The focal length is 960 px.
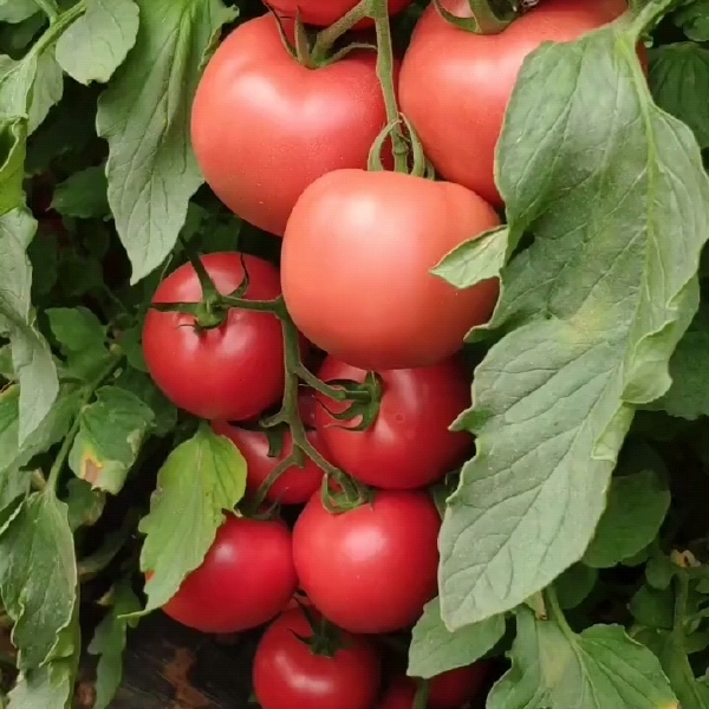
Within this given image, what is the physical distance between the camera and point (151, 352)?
0.57 metres

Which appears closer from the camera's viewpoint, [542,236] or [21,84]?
[542,236]

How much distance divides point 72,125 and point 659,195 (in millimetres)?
429

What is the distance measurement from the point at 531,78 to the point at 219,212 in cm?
35

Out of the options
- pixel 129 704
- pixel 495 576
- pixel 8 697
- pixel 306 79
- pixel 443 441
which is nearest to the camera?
pixel 495 576

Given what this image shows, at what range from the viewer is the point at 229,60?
0.43 m

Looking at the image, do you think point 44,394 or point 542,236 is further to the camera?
point 44,394

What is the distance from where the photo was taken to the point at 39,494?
1.93ft

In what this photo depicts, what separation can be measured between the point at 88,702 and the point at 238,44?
55 centimetres

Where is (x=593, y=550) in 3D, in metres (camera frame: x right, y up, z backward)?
(0.13, -0.11, -0.53)

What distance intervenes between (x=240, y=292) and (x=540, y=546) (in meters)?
0.26

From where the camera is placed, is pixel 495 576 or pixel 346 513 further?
pixel 346 513

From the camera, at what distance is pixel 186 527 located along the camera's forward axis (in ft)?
1.82

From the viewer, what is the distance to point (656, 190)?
0.35 metres

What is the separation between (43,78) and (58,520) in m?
0.26

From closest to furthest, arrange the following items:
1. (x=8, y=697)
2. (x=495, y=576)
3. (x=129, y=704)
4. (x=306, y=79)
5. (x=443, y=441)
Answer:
(x=495, y=576) → (x=306, y=79) → (x=443, y=441) → (x=8, y=697) → (x=129, y=704)

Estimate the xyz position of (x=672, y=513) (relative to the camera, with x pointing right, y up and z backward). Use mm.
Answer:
(213, -106, -639)

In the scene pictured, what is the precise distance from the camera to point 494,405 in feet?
1.17

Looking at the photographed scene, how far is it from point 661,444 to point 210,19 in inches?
14.9

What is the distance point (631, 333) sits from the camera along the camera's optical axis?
1.11 feet

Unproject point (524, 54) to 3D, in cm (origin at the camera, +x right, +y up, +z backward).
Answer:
(6, 11, -37)

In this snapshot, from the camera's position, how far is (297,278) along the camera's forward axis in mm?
393

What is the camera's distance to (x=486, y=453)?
1.17ft
